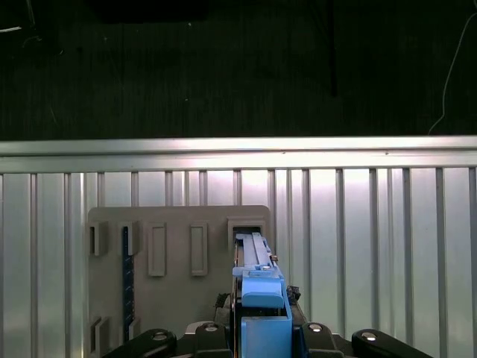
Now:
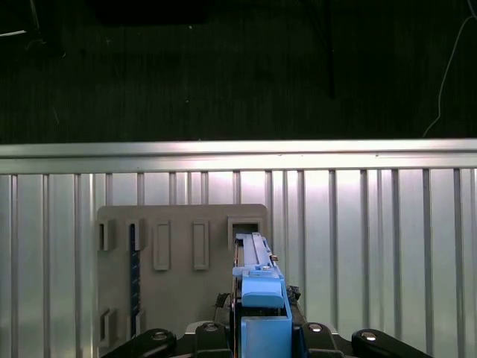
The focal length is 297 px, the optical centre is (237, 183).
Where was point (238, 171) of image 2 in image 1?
[239, 170]
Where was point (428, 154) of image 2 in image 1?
[441, 152]
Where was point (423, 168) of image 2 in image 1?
[436, 167]
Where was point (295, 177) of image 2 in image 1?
[300, 177]
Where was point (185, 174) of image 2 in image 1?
[182, 173]
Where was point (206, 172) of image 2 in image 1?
[205, 171]
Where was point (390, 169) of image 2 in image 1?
[401, 168]
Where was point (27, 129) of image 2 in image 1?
[24, 128]
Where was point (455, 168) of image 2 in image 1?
[470, 167]
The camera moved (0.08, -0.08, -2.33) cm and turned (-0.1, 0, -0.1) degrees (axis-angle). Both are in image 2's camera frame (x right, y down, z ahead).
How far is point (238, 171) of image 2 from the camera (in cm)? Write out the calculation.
Match in image 1: (239, 170)
Lens distortion: small
Without the rotation = (239, 170) rotated by (0.1, 0, 0.1) degrees = (239, 169)
Disparity in y = 169 - 171 = -2 px, too small to triangulate
Depth ≈ 36.8 cm
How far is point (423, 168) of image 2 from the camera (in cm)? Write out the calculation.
Match in image 1: (436, 167)
Lens distortion: small
Without the rotation = (436, 167) rotated by (0.1, 0, 0.1) degrees = (436, 167)
Disparity in x = 436 - 423 = 13 px
Pixels from centre = 436 - 237 = 199 px
Depth = (focal length · move right - pixels from centre · move ahead) / disparity = (297 · 0.08 - 199 · (-2.33)) / 13 = (23.76 - (-463.67)) / 13 = 487.43 / 13 = 37.5 cm
